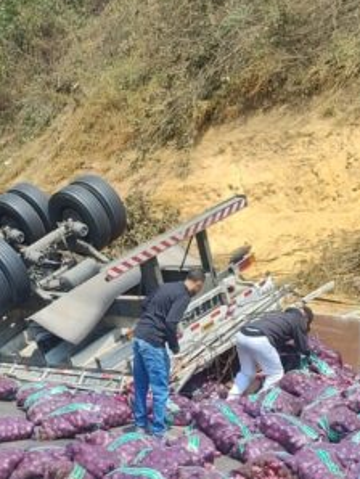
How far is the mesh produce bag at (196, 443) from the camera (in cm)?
632.8
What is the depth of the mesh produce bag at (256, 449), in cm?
635.5
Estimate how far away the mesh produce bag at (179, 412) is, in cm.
741.8
